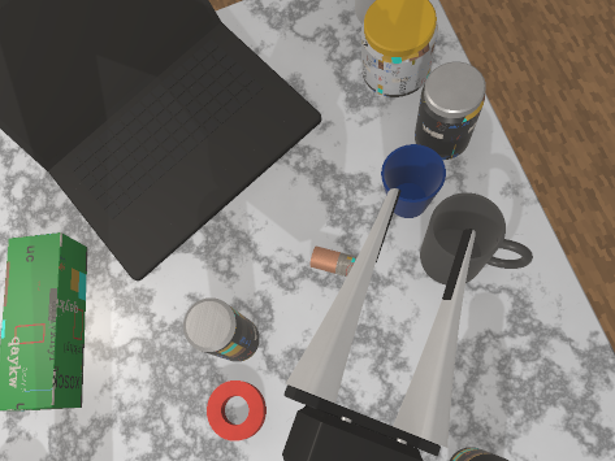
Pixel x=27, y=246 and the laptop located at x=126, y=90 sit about 9.9 inches from each other.
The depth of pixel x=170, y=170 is 28.7 inches.
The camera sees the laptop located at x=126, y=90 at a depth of 29.8 inches.
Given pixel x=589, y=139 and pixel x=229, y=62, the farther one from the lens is pixel x=589, y=139.
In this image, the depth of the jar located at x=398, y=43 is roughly 25.4 inches.
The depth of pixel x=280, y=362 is 25.7 inches.
